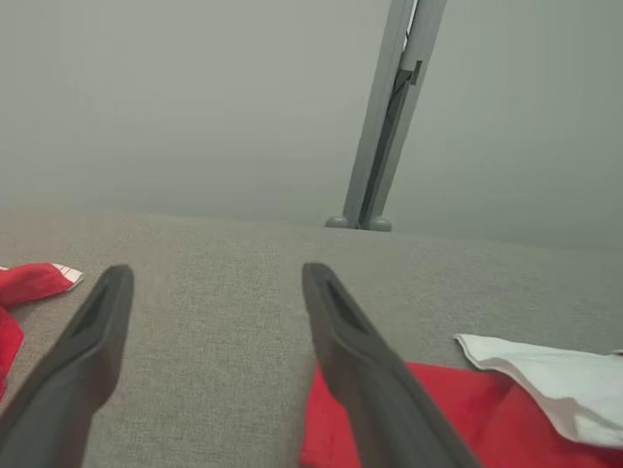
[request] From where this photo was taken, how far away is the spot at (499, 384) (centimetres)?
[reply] ~28.5 centimetres
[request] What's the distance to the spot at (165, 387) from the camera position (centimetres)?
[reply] ~24.4 centimetres
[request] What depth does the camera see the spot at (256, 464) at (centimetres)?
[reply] ~21.6 centimetres
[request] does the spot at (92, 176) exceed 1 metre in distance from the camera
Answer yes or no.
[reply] no
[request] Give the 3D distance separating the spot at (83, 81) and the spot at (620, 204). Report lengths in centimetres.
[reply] ~91.1 centimetres
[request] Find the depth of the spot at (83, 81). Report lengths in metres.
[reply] ~0.618 metres
